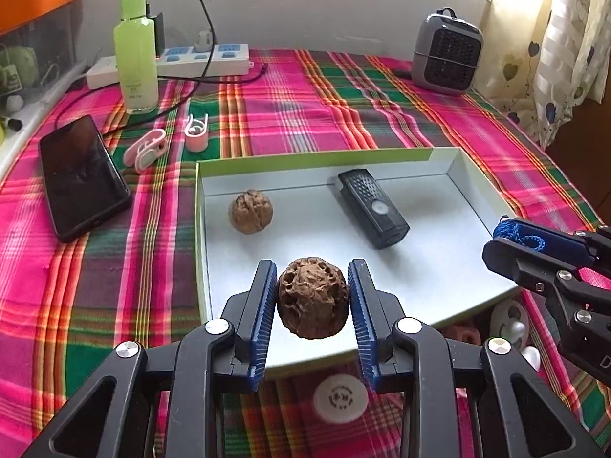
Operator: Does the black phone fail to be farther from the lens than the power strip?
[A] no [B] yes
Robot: B
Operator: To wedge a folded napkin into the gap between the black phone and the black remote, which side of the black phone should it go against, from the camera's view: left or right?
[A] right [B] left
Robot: A
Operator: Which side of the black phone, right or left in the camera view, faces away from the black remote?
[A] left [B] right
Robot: A
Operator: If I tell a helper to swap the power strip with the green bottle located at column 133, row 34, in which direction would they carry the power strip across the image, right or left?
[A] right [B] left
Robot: B
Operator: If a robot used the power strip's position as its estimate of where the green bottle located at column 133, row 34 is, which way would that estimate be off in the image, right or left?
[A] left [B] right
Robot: B
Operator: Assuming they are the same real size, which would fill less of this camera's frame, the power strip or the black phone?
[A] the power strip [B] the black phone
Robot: A
